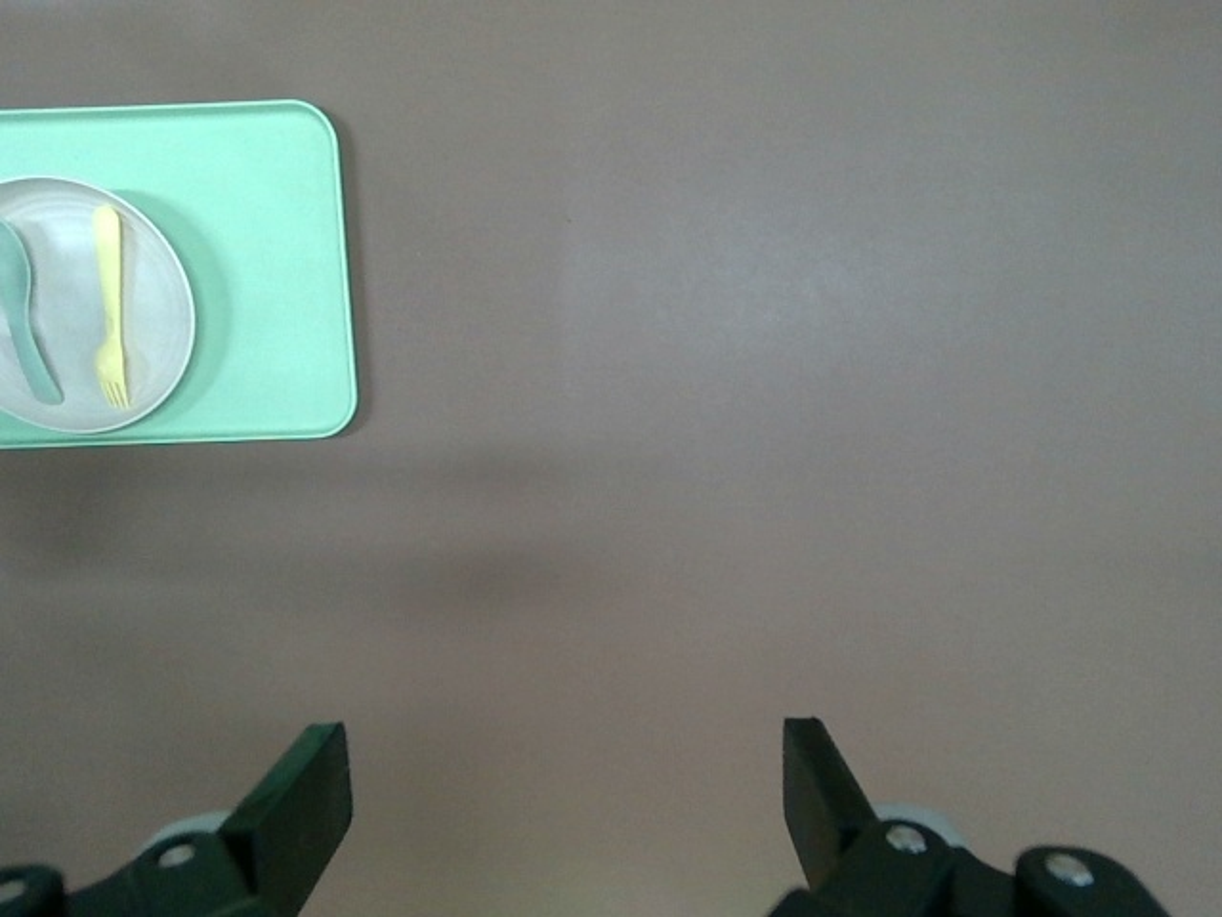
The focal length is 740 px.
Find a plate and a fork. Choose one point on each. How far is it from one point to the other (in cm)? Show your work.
Plate: pixel (161, 308), depth ≈ 60.0 cm
Fork: pixel (109, 308), depth ≈ 59.8 cm
Gap in the image plane ≈ 4.1 cm
Depth gap = 60.0 − 59.8 = 0.2 cm
Total distance = √(gap in the image plane² + depth gap²) = √(4.1² + 0.2²) = 4.1 cm
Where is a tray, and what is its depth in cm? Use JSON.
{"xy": [270, 247], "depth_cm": 59.4}
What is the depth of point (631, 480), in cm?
61.8
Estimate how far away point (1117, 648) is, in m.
0.630
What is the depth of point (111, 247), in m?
0.591
